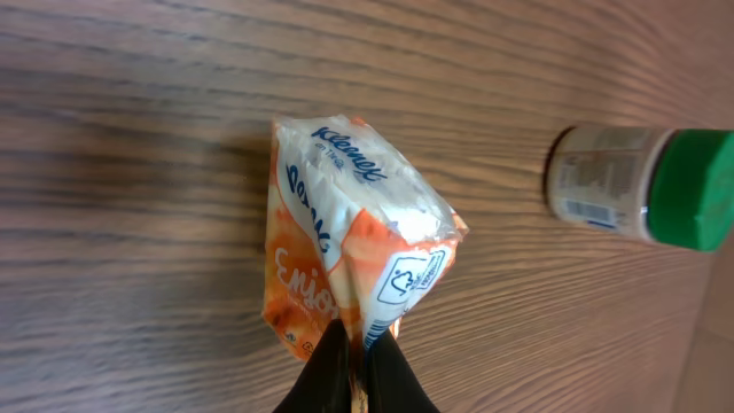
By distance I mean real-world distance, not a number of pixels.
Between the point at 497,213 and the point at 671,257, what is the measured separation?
33.3 centimetres

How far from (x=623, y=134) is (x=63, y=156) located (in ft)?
0.894

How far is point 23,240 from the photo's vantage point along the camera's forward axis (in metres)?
0.110

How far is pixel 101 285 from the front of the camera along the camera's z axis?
12.3cm

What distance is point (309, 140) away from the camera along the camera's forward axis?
0.090 m

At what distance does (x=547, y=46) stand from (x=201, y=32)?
200 mm

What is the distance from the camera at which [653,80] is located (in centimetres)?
31.2

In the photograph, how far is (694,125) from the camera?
38.1 centimetres

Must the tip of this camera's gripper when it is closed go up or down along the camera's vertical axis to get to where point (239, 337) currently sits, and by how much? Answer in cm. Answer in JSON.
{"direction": "down", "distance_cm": 2.0}

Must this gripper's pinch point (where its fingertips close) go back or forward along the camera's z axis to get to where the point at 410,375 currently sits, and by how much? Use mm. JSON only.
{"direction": "back", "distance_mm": 29}

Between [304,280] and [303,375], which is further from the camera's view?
[304,280]

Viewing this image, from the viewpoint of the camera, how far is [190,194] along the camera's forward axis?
13.2 cm

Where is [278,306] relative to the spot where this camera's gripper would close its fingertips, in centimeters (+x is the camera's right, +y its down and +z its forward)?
(-2.7, -0.2, 2.5)

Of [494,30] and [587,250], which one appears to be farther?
[587,250]

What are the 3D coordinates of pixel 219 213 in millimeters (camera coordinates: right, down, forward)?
(-54, 3, 139)

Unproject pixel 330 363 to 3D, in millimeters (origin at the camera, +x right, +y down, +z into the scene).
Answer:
(-6, 29, 69)

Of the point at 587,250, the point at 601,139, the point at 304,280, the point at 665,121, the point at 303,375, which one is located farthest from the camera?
the point at 665,121

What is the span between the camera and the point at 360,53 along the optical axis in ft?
0.519

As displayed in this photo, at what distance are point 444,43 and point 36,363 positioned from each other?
20.4 cm

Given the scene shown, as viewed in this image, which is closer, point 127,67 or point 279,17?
point 127,67

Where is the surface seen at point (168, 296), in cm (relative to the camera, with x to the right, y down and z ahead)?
(-7.1, 3.3, 13.5)

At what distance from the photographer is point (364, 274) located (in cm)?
7.5

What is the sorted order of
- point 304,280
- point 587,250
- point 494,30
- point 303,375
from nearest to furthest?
point 303,375 < point 304,280 < point 494,30 < point 587,250

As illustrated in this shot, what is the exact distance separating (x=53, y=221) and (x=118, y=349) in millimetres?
49

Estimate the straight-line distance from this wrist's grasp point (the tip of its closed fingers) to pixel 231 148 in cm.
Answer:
8.5

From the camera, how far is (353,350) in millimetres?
79

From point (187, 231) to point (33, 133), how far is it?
0.169 feet
